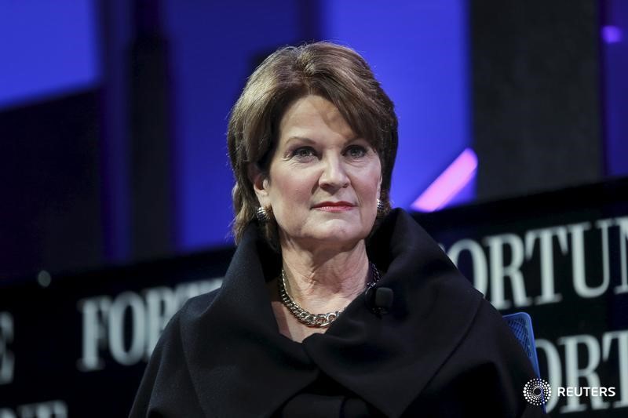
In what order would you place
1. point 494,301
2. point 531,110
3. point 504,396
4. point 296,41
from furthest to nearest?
point 296,41, point 531,110, point 494,301, point 504,396

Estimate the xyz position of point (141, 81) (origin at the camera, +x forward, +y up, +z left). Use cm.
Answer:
(933, 56, 76)

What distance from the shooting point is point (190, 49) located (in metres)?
9.24

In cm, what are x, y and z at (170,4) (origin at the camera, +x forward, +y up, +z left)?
(941, 91, 63)

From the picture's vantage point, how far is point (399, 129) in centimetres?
751

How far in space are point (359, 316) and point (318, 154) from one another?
1.21 ft

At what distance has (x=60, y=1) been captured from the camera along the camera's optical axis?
9.78m

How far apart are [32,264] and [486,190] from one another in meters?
2.92

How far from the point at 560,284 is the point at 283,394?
68.0 inches

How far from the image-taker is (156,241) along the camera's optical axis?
9180 millimetres

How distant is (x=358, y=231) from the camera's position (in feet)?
14.0

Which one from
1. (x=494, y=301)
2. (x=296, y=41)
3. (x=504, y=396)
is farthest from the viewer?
(x=296, y=41)

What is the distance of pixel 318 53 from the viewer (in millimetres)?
4477

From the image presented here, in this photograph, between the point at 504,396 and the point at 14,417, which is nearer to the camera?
the point at 504,396

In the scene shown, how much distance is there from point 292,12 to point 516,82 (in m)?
1.72

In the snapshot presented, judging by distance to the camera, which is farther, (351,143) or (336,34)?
(336,34)

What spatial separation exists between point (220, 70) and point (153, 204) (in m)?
0.65

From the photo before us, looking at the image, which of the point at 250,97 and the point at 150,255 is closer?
the point at 250,97

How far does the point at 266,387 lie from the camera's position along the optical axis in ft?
13.4

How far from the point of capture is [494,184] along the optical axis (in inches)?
282

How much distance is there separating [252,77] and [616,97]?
2.31 m

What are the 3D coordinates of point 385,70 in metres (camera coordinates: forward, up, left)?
(7.76, 0.51, -0.26)

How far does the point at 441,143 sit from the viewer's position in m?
7.33
